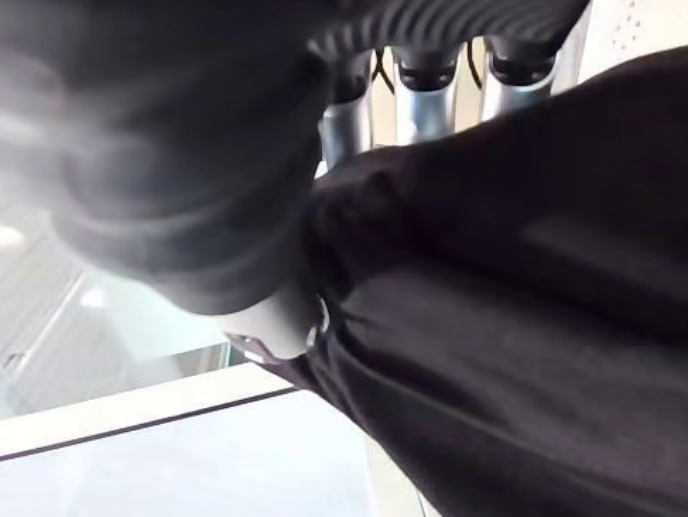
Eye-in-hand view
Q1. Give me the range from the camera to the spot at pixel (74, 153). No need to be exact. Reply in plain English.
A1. I'd estimate 61 mm.

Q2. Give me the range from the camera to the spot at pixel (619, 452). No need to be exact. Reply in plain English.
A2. I'd estimate 97 mm.

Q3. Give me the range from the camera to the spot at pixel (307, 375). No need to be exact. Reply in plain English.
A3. I'd estimate 130 mm.

